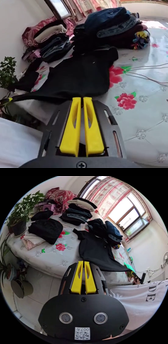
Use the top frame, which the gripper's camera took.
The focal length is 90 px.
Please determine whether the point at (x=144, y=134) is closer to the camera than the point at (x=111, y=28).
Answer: yes
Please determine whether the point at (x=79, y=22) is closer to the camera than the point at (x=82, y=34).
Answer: no
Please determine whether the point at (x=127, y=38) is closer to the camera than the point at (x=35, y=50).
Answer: yes
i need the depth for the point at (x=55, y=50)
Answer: About 92.1 cm from the camera.
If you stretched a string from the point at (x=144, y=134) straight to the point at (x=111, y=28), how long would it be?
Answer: About 67.6 cm apart.
